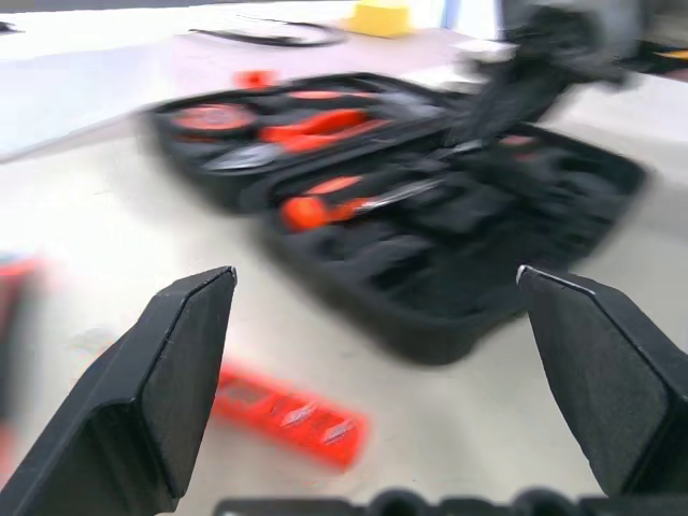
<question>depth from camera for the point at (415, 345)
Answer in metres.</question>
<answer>around 0.163 m</answer>
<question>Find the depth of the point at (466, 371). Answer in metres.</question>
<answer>around 0.164 m</answer>
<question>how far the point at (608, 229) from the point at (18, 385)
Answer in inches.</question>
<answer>around 10.7 in</answer>
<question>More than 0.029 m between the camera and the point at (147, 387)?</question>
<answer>yes</answer>
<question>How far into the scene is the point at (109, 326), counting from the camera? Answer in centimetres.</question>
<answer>around 17.4 cm</answer>
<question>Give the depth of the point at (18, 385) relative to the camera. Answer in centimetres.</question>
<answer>around 14.8 cm</answer>
